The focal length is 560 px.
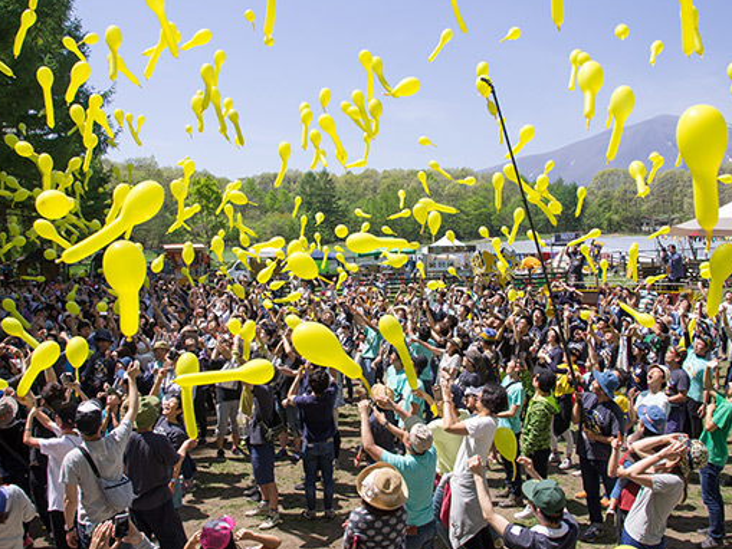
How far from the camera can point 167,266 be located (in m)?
27.5

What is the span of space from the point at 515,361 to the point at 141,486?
3.58 metres

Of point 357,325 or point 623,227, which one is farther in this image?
point 623,227

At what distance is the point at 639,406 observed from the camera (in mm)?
4655

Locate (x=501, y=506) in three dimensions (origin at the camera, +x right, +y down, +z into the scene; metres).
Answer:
(1.31, 2.24, 5.39)

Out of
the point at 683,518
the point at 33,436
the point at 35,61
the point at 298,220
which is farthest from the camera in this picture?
the point at 298,220

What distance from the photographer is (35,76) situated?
12.0m

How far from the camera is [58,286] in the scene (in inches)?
592

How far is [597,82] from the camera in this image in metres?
3.03

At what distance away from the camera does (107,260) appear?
2201mm

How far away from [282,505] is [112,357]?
2633 mm

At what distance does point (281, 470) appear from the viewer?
655 cm

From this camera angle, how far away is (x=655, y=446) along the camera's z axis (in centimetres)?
358

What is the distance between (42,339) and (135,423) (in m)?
4.63

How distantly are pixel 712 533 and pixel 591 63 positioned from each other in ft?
13.0

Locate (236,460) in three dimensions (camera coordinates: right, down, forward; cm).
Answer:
(-159, 230, 693)

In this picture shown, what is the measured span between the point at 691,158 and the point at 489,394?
285 centimetres

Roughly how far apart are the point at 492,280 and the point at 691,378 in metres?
11.0

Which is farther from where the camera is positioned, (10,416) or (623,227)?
(623,227)

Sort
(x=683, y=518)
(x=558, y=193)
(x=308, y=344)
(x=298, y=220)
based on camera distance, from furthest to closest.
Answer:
(x=558, y=193)
(x=298, y=220)
(x=683, y=518)
(x=308, y=344)

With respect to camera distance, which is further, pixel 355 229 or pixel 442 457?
pixel 355 229

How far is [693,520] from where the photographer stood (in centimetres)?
510

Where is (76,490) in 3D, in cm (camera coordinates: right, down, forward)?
(-182, 136, 355)
